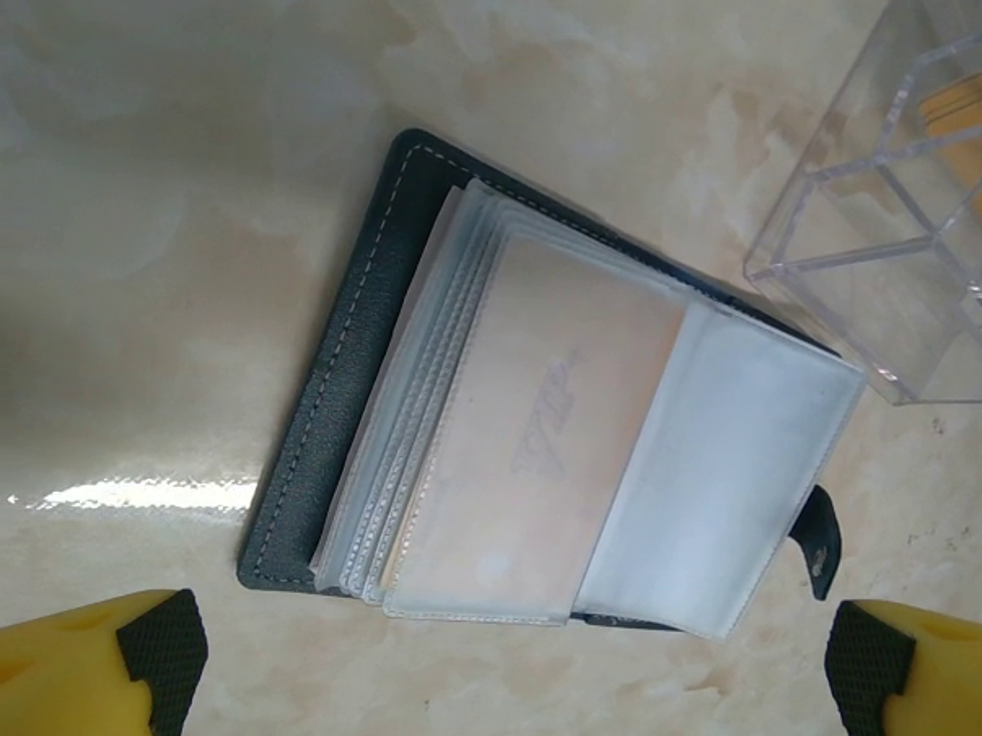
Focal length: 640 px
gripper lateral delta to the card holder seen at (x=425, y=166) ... Left by 1.9 cm.
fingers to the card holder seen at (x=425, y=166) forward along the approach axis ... 6.9 cm.
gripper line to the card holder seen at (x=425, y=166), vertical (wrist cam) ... Up by 5.6 cm.
